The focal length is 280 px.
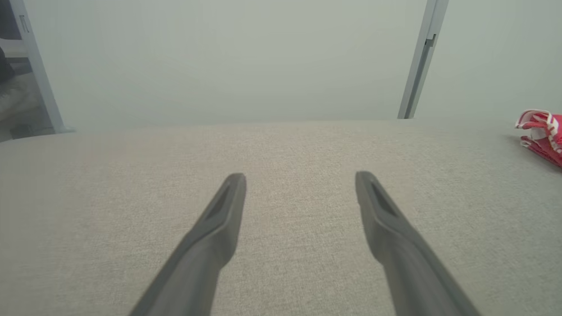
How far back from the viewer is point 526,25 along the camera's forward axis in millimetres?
724

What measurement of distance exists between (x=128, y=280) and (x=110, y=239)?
50mm

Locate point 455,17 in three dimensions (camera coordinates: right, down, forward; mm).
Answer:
(471, -379, 685)

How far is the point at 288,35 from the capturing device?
0.670 m

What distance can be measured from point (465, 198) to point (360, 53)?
0.530 meters

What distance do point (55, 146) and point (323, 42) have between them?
0.582 metres

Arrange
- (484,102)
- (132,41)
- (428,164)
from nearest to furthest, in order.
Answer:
(428,164) → (132,41) → (484,102)

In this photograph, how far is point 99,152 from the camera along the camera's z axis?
1.261 feet

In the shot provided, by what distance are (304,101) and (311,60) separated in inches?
4.59

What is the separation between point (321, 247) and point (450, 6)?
29.79 inches

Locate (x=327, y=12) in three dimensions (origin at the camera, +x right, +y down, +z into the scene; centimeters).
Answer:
(11.2, -35.5, 65.0)

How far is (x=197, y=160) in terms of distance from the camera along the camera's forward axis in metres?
0.363

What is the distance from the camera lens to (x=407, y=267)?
0.066m

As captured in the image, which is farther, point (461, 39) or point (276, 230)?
point (461, 39)

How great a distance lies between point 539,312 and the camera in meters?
0.205

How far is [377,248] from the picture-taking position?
80mm

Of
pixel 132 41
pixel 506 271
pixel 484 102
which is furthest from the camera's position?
pixel 484 102

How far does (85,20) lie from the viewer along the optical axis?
0.589m

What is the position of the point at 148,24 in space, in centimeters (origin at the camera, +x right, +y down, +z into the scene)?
(-29.1, -29.3, 61.0)

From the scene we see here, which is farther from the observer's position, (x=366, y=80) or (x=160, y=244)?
(x=366, y=80)

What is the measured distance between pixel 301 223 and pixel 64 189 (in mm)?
258

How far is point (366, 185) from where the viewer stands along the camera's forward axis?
9.2cm
